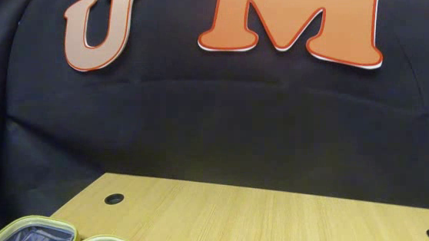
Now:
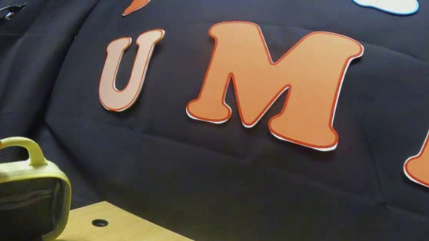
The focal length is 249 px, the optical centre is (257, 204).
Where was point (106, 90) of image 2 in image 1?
[76, 52]
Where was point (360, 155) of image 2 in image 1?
[402, 72]
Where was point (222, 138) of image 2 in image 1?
[249, 67]
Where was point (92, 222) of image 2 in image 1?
[106, 201]
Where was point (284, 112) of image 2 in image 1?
[321, 33]
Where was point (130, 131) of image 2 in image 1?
[123, 85]
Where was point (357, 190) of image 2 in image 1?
[403, 108]
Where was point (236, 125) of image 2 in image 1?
[266, 50]
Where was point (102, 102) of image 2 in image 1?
[74, 66]
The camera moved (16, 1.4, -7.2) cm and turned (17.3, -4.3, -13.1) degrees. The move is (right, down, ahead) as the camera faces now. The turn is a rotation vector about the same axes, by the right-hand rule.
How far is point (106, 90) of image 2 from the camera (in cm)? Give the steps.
Same point in image 1: (76, 52)
Lens distortion: too large to triangulate
Depth by eye ≈ 63.9 cm
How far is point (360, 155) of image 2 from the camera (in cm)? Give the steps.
Same point in image 1: (402, 72)
Lens distortion: too large to triangulate
Depth by eye ≈ 48.8 cm
